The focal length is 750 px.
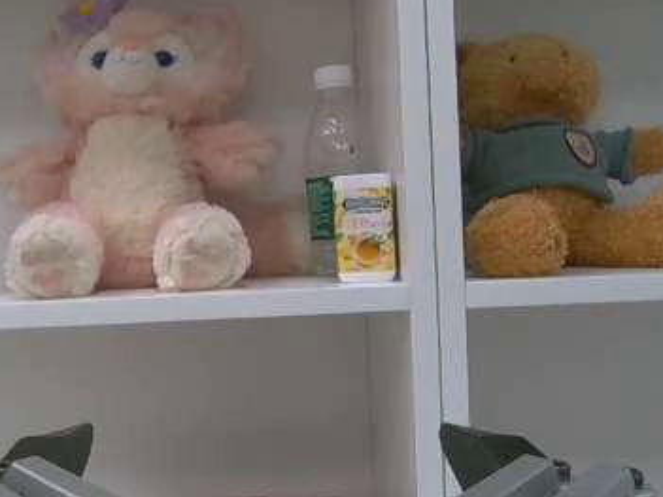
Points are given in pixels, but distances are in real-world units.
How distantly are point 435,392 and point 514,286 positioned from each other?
91mm

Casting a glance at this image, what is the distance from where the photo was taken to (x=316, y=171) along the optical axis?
2.086ft

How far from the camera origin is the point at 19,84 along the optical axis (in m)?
0.724

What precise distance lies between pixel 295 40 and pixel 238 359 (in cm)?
32.5

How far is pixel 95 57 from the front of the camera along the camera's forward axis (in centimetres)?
62.2

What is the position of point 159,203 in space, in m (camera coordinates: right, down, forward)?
(-0.140, -0.037, 0.597)

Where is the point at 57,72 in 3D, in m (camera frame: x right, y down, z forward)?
(-0.243, -0.157, 0.639)

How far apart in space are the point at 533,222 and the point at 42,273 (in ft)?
1.150

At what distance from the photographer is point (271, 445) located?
0.754 m

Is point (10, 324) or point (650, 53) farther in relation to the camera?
point (650, 53)

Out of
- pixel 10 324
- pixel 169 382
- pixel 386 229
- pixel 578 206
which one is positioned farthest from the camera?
pixel 169 382

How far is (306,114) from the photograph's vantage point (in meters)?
0.746

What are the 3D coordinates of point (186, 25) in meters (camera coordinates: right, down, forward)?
(-0.129, -0.198, 0.654)

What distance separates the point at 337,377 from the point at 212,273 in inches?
10.48

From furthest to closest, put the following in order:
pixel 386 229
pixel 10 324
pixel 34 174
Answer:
pixel 34 174 → pixel 386 229 → pixel 10 324

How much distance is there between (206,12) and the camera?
0.678 meters

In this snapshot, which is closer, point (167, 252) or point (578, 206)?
point (167, 252)

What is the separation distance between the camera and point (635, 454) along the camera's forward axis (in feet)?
2.605

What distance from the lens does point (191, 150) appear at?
0.636 m

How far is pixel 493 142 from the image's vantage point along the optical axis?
2.183ft

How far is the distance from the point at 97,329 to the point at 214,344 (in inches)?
4.76

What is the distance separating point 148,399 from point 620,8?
0.611 metres

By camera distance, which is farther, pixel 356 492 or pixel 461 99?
pixel 356 492
